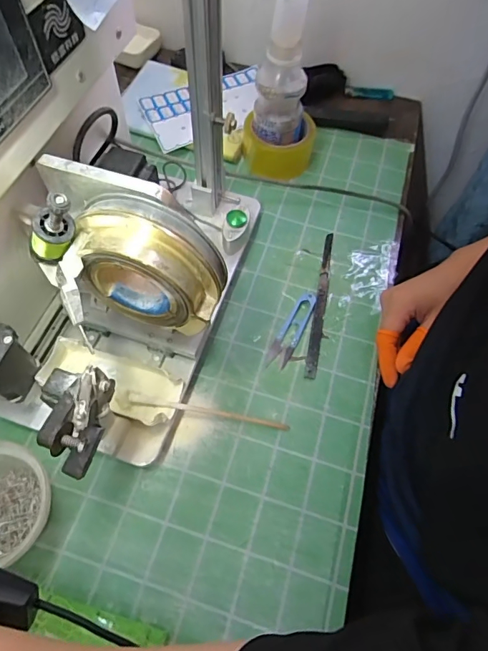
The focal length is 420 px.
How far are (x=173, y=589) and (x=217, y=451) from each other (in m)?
0.12

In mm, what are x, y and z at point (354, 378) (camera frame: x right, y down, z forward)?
(118, 56, 452)

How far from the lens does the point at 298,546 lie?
37.3cm

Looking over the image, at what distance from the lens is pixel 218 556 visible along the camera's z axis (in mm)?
368

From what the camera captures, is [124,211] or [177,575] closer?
[124,211]

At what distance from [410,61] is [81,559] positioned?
0.78m

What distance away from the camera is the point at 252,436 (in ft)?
1.37

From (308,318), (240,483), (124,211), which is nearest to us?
(124,211)

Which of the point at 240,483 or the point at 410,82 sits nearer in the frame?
the point at 240,483

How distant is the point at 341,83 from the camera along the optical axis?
0.67 metres

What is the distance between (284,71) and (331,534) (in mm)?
492

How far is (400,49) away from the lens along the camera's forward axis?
638mm

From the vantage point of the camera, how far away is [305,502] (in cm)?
39.0

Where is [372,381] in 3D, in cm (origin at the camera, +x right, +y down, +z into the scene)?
(13.7, 6.0, 45.1)

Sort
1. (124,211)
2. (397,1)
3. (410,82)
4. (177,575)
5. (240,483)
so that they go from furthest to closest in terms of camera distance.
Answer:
(410,82) → (397,1) → (240,483) → (177,575) → (124,211)

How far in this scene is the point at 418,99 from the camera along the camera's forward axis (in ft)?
2.24

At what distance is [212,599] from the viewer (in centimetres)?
35.2

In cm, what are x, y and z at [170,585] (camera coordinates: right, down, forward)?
(-6.2, 21.8, 35.5)

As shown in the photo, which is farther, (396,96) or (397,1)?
(396,96)

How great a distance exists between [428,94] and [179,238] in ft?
1.97

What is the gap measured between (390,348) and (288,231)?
204mm

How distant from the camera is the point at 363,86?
684 mm

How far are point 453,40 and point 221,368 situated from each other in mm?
590
